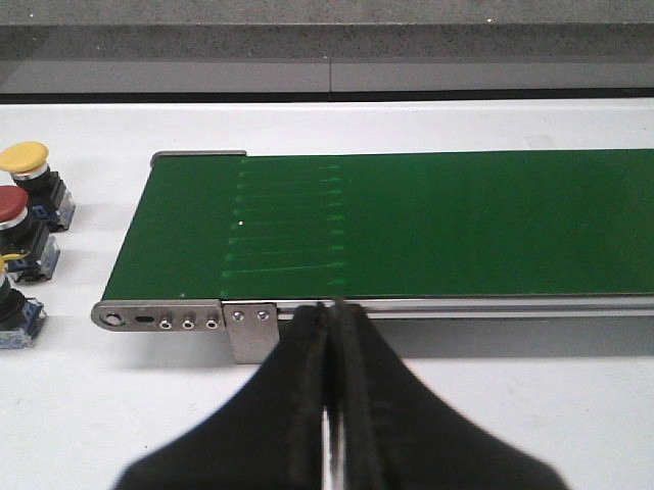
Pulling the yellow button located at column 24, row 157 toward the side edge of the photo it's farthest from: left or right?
Right
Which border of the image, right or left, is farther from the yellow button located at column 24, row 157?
Right
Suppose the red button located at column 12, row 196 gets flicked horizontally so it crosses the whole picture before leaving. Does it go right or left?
Right
